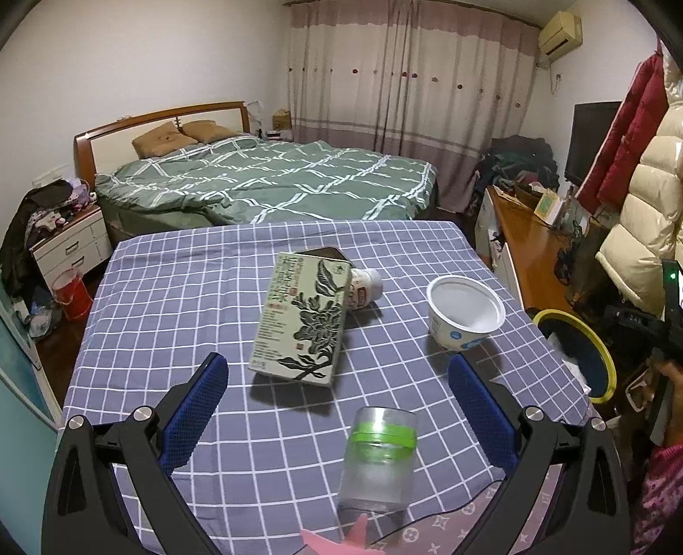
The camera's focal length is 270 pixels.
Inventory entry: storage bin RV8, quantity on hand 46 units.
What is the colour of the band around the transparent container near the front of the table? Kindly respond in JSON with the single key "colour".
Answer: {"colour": "green"}
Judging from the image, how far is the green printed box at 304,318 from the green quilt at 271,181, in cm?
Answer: roughly 118.1 cm
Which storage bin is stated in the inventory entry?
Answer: The stated storage bin is RV8.
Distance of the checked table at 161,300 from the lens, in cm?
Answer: roughly 30.0 cm
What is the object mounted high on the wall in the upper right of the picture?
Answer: It is an air conditioner.
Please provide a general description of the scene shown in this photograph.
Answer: The photograph shows a bedroom in which a cloth-covered table holding several household items stands in the foreground, with the two jaws of a gripper reaching in from the bottom edge. Behind the table are a bed, a curtained window and a bedside cabinet, while a desk and hanging jackets occupy the right side.
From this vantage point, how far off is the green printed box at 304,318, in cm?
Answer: roughly 23.3 cm
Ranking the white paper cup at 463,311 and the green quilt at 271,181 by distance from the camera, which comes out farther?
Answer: the green quilt
